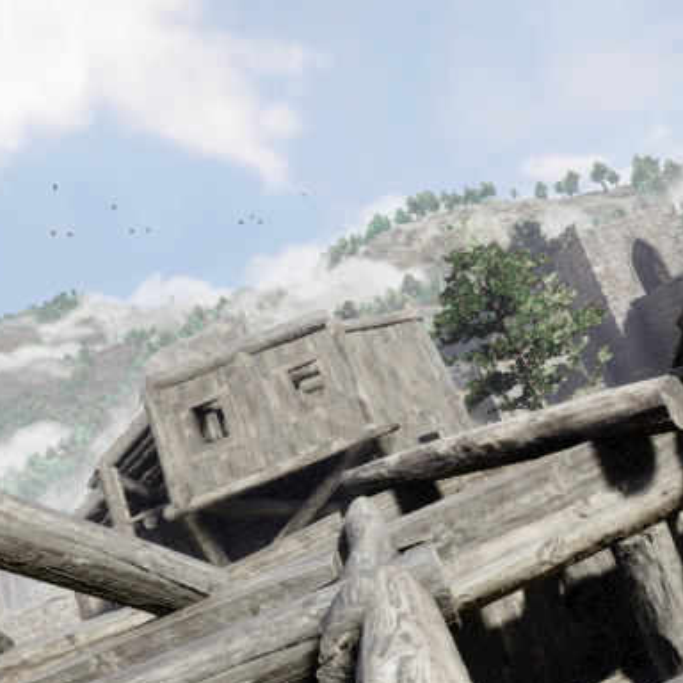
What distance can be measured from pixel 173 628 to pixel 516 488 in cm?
280

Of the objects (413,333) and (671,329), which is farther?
(671,329)

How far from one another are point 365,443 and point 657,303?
766 inches

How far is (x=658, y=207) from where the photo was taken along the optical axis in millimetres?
28776

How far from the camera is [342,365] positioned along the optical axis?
1378 cm

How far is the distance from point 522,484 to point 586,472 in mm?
582

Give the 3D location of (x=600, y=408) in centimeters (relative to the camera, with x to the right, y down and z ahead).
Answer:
(222, 58, 462)

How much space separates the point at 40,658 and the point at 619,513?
6.34 meters

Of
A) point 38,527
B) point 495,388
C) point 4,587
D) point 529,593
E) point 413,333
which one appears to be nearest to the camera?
point 38,527

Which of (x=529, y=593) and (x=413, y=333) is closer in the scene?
(x=529, y=593)

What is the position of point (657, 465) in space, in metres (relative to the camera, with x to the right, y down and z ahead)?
(2.77, 1.09, 4.67)

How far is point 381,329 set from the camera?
16.3 meters

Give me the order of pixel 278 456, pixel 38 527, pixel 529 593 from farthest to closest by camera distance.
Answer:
pixel 278 456, pixel 529 593, pixel 38 527

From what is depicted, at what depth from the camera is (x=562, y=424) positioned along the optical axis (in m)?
4.94

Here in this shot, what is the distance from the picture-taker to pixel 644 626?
183 inches

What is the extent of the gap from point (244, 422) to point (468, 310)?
773cm

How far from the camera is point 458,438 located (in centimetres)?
615

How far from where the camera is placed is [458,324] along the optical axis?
1767cm

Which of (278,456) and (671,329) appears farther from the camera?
(671,329)

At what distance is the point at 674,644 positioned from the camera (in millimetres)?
4444

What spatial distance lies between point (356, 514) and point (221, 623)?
162 centimetres

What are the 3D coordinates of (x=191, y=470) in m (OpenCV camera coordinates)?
(-3.23, 2.86, 13.65)

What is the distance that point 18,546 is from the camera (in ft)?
14.5
